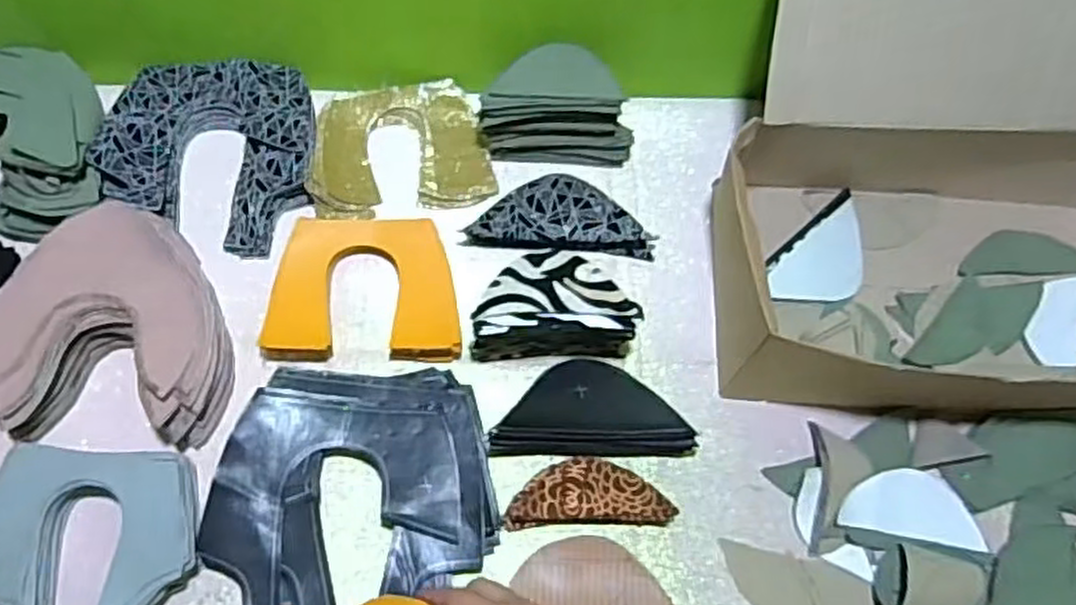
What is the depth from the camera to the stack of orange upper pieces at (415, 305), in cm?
63.9
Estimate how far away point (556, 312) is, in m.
0.56
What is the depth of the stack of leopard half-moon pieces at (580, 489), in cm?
56.6
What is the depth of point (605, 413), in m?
0.57
